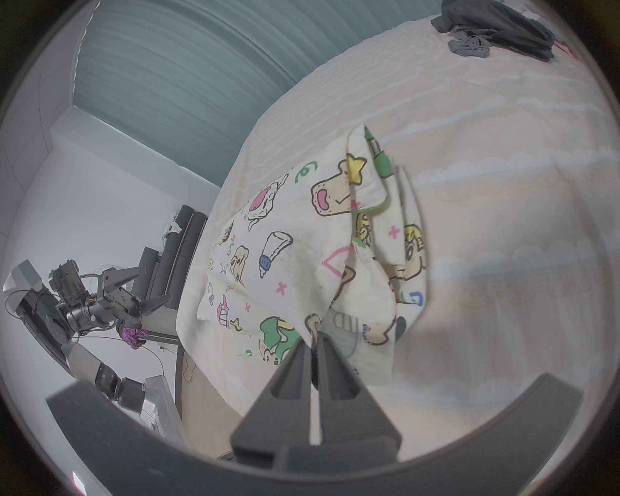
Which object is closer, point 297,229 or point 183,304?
point 297,229

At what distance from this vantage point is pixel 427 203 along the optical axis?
0.110 metres

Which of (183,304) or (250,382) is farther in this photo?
(183,304)

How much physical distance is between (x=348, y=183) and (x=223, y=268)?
174 mm

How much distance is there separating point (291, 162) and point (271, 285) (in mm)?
271

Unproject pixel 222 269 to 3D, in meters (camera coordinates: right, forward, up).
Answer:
(-0.111, 0.198, -0.026)

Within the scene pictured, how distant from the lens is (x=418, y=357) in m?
0.079

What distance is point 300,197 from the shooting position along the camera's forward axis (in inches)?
4.33

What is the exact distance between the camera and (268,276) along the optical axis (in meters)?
0.105

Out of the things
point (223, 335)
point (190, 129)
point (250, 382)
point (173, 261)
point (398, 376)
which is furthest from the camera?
point (173, 261)

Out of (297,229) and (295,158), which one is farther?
(295,158)

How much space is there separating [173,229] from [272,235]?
2141mm

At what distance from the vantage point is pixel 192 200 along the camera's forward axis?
1803 mm

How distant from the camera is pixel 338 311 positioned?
0.096 meters

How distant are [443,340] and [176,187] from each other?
96.70 inches

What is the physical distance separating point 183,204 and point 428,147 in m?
2.340

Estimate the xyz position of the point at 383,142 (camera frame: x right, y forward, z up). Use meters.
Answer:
(0.086, 0.165, 0.123)

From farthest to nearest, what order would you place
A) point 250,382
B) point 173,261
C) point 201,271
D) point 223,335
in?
point 173,261 → point 201,271 → point 223,335 → point 250,382

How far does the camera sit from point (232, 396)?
0.172 m

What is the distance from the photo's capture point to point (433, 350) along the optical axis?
0.248 ft

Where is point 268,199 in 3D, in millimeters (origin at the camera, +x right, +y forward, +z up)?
(-33, 133, 40)

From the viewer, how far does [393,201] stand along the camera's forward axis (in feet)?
0.316
